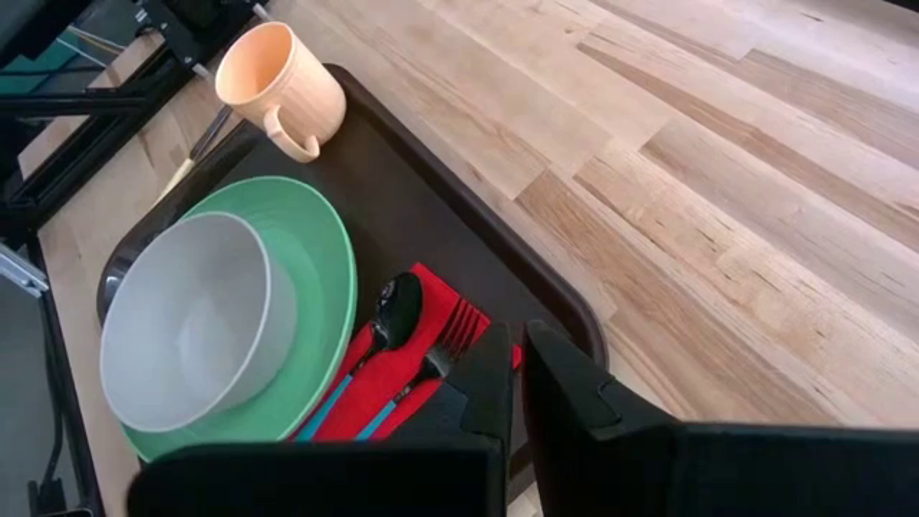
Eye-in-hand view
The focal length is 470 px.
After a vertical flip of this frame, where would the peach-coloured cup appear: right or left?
left
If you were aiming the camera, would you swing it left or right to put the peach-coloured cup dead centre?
left
